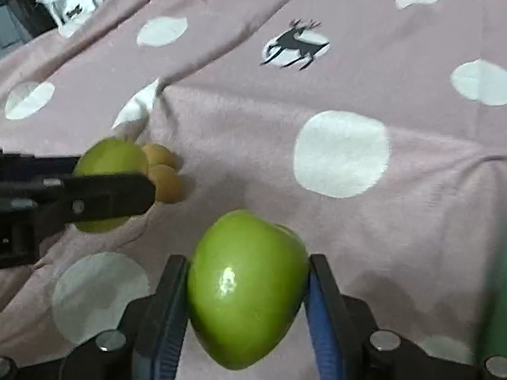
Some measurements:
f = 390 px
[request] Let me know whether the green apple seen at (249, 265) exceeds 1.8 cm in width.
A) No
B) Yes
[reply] B
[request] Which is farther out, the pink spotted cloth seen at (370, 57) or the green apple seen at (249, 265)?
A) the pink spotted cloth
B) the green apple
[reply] A
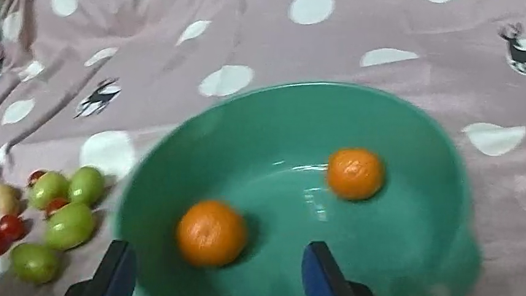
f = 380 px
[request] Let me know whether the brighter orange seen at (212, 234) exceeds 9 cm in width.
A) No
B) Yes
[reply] A
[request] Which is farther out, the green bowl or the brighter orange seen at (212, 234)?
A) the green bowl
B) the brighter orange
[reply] A
